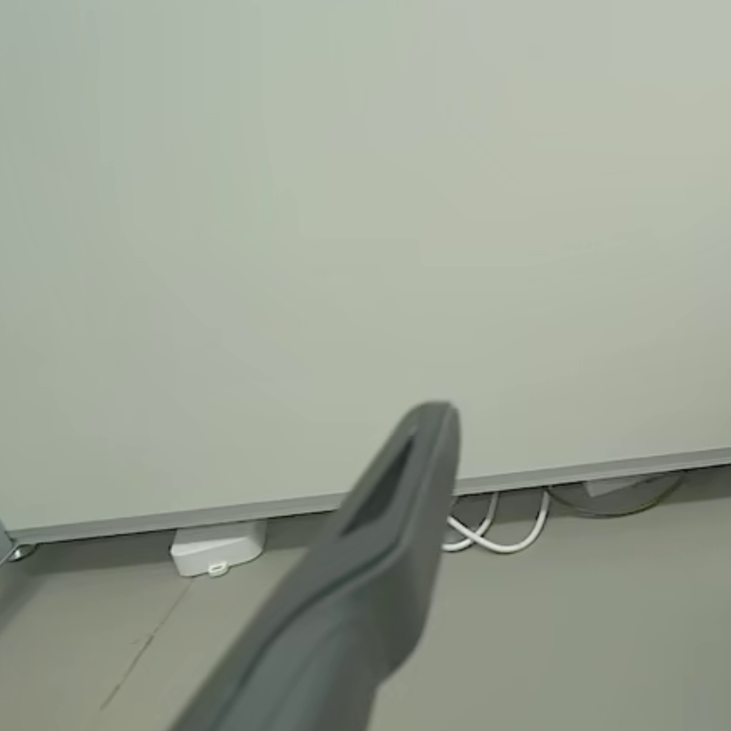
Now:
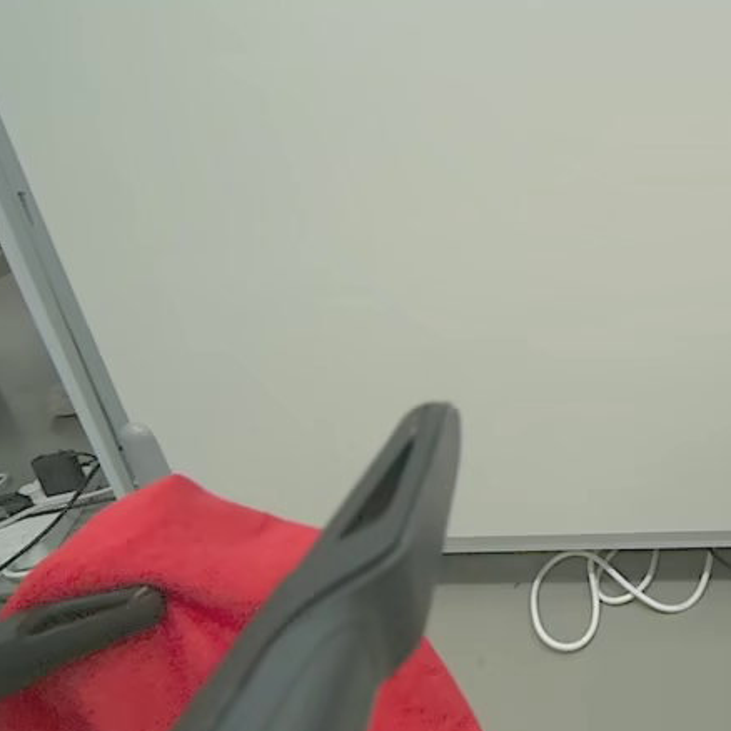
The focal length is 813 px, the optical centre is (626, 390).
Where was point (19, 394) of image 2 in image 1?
out of view
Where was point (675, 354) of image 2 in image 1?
[489, 295]
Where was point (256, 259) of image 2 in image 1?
[29, 218]
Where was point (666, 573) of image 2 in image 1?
[504, 515]
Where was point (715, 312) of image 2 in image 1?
[525, 251]
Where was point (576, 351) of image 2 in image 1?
[389, 298]
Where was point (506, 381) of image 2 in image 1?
[319, 333]
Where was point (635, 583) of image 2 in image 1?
[473, 528]
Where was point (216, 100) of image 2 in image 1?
out of view
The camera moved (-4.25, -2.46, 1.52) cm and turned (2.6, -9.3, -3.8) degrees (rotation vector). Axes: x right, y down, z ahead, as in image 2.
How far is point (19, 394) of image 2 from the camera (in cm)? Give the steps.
Same point in image 1: out of view, so can't triangulate
Depth by eye ≈ 187.3 cm
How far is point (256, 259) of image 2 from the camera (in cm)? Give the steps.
Same point in image 1: (29, 218)
Lens distortion: too large to triangulate
Depth by eye ≈ 78.2 cm
